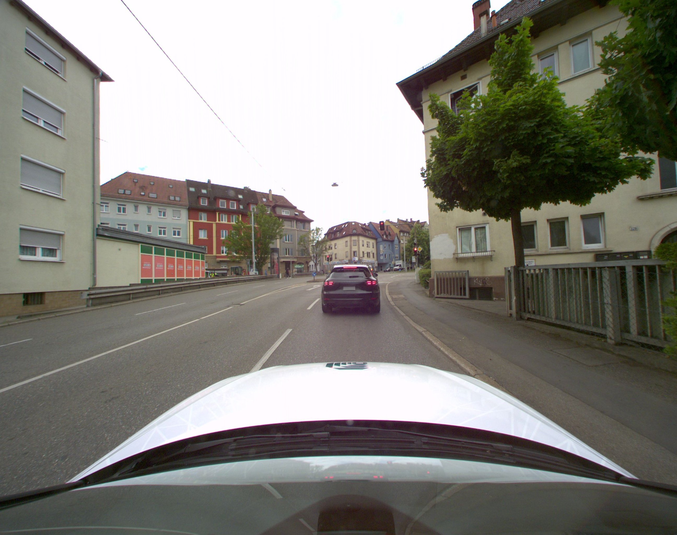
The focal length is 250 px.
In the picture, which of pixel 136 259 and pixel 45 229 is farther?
pixel 136 259

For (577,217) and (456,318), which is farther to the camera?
(577,217)

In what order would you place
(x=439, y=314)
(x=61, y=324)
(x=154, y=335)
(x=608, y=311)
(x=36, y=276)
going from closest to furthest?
1. (x=608, y=311)
2. (x=154, y=335)
3. (x=439, y=314)
4. (x=61, y=324)
5. (x=36, y=276)

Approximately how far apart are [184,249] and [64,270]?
9.30m

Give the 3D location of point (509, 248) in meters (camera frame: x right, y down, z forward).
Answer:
(6.31, -0.64, 9.61)

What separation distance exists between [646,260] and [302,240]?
181 feet

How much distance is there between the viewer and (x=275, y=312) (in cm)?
884

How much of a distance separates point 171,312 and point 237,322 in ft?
13.0

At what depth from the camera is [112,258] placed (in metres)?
14.4

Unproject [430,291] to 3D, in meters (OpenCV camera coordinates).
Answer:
(3.87, 1.11, 11.20)

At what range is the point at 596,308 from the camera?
13.1ft

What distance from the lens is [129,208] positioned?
143 feet

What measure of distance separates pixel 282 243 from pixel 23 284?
160 ft

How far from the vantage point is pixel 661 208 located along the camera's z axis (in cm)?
744

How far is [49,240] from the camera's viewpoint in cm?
1136

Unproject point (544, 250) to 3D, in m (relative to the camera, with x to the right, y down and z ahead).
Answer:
(7.15, -0.55, 8.99)

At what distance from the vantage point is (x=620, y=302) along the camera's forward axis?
370 cm

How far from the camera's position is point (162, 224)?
46098 millimetres

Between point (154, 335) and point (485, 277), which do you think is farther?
point (485, 277)

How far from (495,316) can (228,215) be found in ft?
180

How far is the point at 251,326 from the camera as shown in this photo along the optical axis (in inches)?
268

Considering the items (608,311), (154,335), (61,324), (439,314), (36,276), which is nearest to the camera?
(608,311)

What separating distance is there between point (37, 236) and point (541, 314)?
60.1 feet
